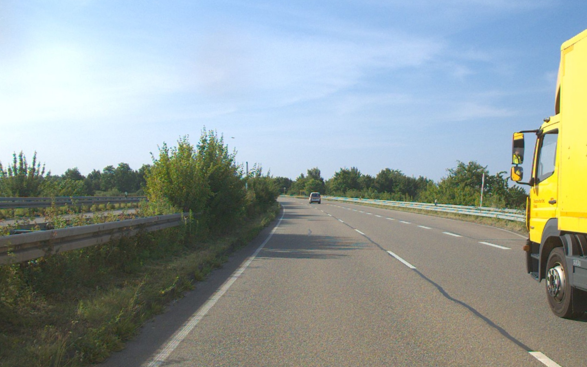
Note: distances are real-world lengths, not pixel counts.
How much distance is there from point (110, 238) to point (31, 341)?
15.0 ft

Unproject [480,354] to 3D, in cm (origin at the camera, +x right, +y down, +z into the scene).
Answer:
(178, 156, 615)

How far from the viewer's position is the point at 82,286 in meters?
8.90

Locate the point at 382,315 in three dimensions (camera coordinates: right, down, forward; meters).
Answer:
(1.14, 1.62, 8.35)

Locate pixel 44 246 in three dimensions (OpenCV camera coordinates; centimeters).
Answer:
(-297, 72, 805)

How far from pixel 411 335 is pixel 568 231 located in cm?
265

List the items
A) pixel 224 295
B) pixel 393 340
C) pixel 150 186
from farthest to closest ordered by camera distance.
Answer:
pixel 150 186 > pixel 224 295 > pixel 393 340

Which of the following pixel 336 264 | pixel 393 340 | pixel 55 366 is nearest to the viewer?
pixel 55 366

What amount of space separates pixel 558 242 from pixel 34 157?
40807 mm

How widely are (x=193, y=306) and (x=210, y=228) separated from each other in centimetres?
1117

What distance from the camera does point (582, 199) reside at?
7.82 meters

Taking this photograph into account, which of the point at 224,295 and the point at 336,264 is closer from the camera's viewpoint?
the point at 224,295

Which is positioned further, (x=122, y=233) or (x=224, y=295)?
(x=122, y=233)

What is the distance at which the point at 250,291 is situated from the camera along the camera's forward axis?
10493 millimetres

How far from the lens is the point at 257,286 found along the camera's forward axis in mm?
11001

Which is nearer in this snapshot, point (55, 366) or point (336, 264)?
point (55, 366)

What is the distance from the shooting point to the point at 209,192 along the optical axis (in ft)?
59.4

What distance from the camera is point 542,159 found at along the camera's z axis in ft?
28.1

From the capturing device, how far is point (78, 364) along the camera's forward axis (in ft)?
18.5

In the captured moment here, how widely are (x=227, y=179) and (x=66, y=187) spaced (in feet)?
103

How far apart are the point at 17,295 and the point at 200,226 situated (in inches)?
425

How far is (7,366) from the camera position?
5.04 meters

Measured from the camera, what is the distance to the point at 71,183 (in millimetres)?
52553
